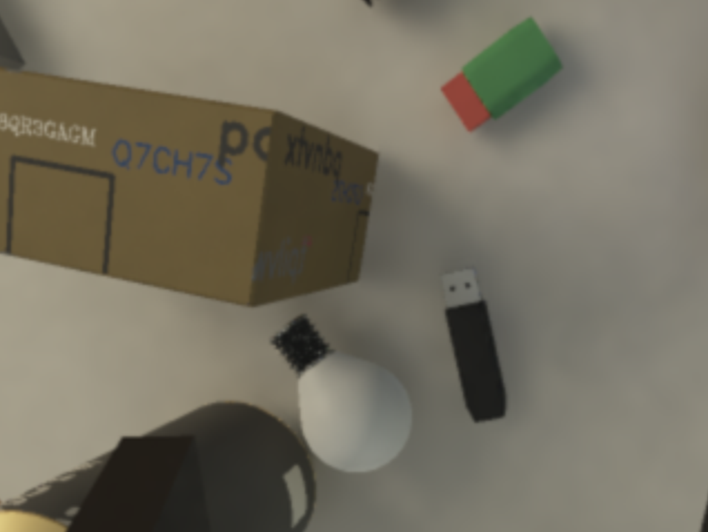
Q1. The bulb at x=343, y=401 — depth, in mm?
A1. Somewhere near 227 mm.

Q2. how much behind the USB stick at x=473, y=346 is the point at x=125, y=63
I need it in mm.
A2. Depth difference is 42 mm.

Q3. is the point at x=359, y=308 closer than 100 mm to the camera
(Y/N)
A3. N.

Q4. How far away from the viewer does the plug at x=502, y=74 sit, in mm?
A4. 234 mm, roughly.

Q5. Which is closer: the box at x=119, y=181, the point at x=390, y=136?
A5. That's the box at x=119, y=181.

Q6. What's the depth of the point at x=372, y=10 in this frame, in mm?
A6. 255 mm or so.

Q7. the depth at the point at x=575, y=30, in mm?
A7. It's roughly 237 mm from the lens.

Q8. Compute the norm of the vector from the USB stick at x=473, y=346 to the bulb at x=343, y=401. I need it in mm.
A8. They're about 49 mm apart.

